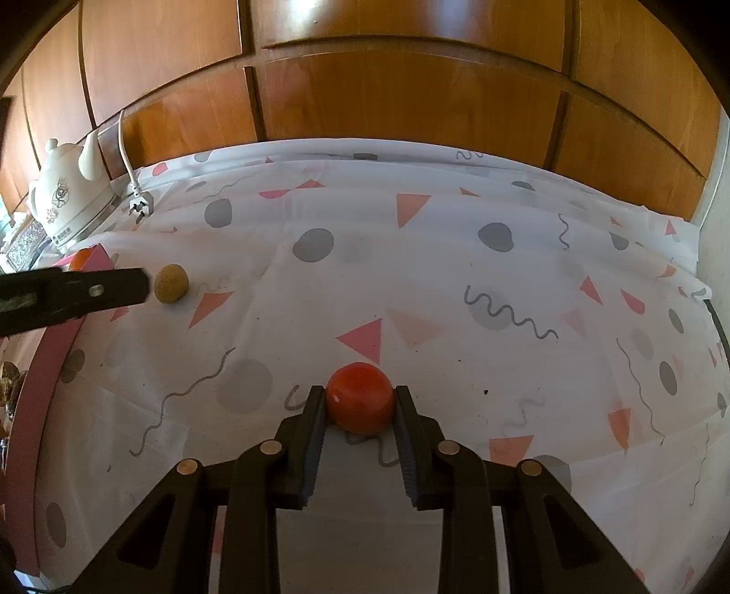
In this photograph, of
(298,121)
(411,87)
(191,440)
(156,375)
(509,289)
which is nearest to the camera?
(191,440)

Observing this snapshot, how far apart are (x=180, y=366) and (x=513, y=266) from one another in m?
0.23

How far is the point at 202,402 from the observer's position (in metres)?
0.12

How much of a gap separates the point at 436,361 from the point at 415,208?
4.57 inches

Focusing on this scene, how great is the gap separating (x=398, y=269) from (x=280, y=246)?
0.09 metres

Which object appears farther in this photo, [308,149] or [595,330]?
[308,149]

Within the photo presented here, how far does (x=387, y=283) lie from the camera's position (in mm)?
170

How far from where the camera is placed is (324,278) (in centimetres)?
17.4

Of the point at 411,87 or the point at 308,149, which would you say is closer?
the point at 411,87

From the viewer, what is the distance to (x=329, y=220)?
0.666ft

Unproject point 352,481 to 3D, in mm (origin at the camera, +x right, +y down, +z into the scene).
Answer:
(-2, 66, 101)

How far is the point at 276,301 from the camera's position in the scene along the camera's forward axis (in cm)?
16.3

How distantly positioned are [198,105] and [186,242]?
25.3 centimetres

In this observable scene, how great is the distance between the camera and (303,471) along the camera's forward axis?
0.07 metres

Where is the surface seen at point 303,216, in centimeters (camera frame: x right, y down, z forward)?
(-4.3, -7.9, 20.5)

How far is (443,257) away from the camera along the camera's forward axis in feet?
0.60

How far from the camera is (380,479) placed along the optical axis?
10.1 cm

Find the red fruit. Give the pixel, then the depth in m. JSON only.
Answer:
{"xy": [360, 397], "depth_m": 0.104}
